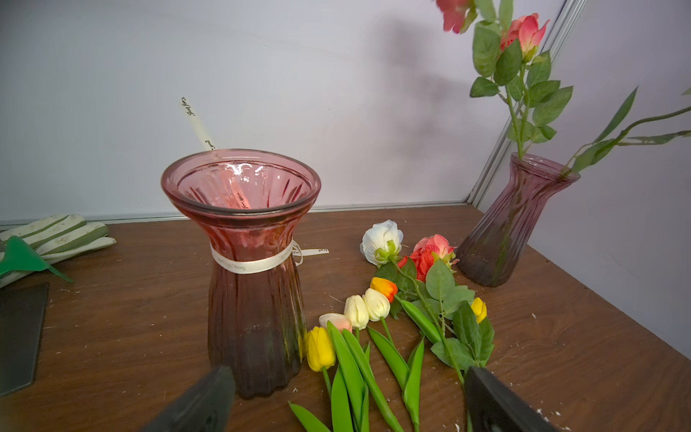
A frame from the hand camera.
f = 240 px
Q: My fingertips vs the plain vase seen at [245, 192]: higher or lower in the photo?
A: lower
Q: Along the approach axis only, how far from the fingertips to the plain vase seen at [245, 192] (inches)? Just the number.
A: 4.9
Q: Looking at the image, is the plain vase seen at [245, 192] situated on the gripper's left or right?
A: left
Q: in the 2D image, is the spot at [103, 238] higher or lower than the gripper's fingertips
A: higher
